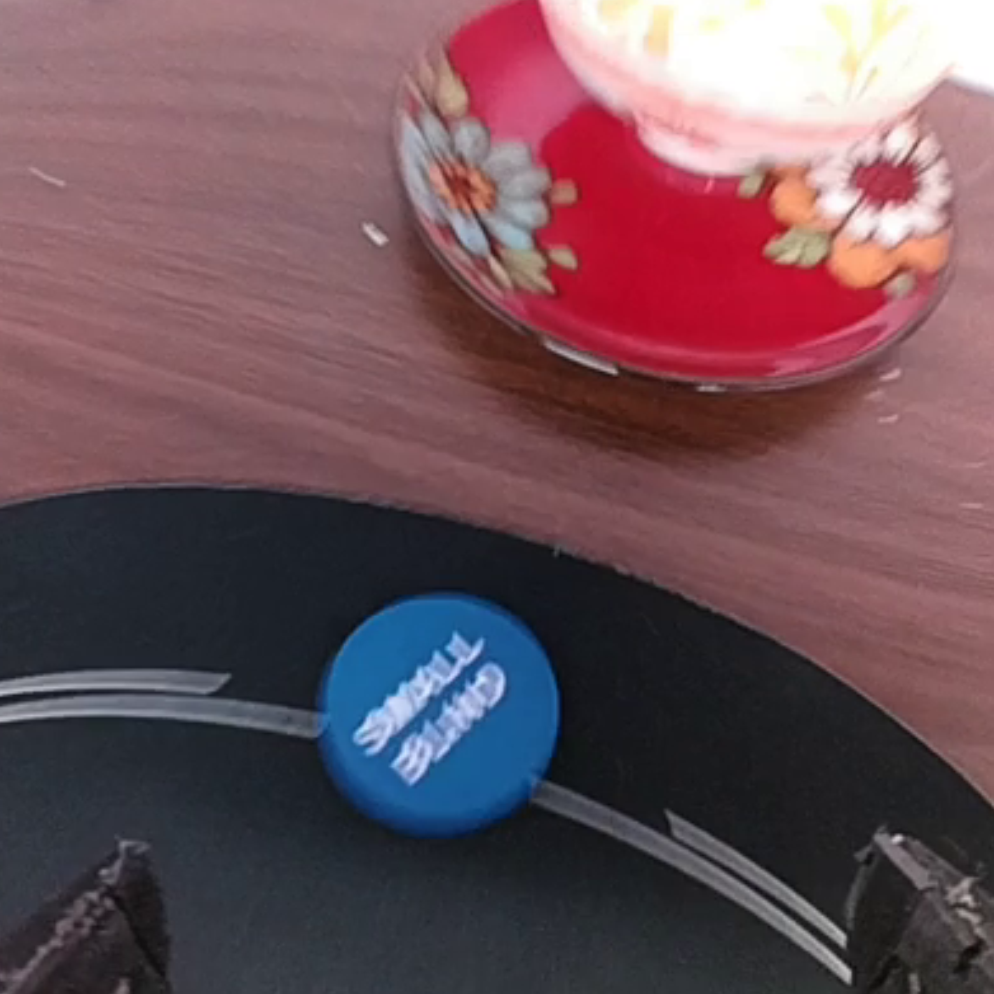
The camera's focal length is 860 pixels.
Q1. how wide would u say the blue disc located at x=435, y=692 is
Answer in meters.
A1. 0.049m

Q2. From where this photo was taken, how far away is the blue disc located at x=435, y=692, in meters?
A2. 0.176m

